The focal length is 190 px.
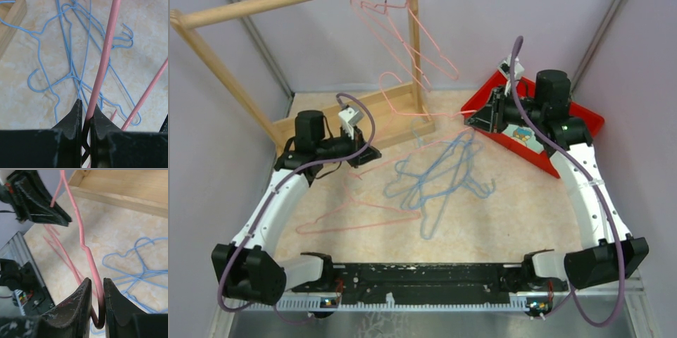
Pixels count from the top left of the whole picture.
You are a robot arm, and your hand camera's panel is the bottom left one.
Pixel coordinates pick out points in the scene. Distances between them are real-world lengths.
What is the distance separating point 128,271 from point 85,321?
1.456ft

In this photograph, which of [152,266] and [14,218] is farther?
[14,218]

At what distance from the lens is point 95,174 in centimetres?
74.5

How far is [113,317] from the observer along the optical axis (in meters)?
0.074

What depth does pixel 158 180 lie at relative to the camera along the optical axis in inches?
22.16

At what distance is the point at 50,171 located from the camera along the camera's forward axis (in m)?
0.797

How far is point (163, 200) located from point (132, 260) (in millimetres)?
203

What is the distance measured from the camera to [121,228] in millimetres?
583

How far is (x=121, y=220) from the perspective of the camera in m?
0.595

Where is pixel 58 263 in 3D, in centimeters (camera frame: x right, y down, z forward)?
(-9.0, 3.5, 68.5)

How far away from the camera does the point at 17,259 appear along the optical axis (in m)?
0.831

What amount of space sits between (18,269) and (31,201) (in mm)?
344

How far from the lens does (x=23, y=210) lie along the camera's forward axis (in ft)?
1.244

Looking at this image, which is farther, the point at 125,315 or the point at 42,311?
the point at 42,311

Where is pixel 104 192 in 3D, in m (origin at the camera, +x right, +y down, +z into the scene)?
(0.069, -0.204, 0.612)

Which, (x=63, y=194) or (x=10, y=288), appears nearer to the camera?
(x=10, y=288)

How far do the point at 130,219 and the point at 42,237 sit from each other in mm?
387
